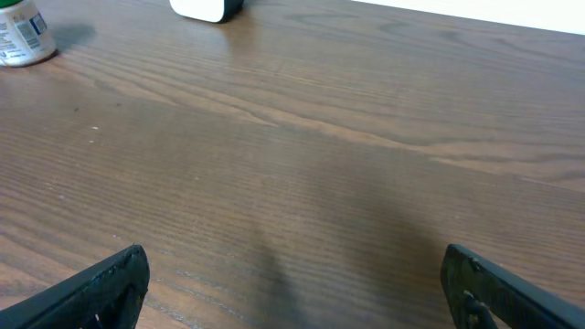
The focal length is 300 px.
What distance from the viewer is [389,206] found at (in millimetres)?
225

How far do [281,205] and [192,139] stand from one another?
106 millimetres

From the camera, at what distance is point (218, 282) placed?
0.599 feet

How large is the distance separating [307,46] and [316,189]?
234mm

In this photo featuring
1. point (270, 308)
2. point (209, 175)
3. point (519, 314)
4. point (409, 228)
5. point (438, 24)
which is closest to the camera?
point (519, 314)

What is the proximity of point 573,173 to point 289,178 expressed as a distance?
24.7 cm

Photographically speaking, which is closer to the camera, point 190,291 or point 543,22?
point 190,291

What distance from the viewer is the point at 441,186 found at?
24.0 centimetres

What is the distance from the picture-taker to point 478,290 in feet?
0.254

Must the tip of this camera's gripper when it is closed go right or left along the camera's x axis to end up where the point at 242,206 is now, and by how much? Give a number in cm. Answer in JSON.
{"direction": "left", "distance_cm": 3.5}

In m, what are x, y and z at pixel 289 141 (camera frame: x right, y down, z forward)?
(0.000, -0.020, 0.268)

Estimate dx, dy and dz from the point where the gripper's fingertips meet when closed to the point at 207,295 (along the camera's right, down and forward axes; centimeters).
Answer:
(-5.0, 4.5, 8.3)

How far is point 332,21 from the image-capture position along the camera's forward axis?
1.460 feet

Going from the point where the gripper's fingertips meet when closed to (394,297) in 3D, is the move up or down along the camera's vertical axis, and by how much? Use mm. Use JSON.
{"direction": "down", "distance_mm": 47}

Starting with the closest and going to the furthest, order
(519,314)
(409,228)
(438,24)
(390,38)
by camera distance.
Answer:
1. (519,314)
2. (409,228)
3. (390,38)
4. (438,24)

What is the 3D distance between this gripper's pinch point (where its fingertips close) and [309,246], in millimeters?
109

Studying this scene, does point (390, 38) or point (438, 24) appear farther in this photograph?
point (438, 24)

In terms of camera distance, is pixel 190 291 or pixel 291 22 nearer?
pixel 190 291

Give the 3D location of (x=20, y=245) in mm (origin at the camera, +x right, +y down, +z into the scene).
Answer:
(-177, 54, 194)

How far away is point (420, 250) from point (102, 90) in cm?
33.5

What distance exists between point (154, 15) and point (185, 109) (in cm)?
23.8

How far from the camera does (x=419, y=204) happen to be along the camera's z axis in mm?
228

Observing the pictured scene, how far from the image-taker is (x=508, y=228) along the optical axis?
21.6 centimetres

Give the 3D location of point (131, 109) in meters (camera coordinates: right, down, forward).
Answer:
(-0.156, -0.053, 0.291)

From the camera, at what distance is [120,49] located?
36.6 cm

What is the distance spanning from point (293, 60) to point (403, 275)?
271 millimetres

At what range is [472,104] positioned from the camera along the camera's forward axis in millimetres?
317
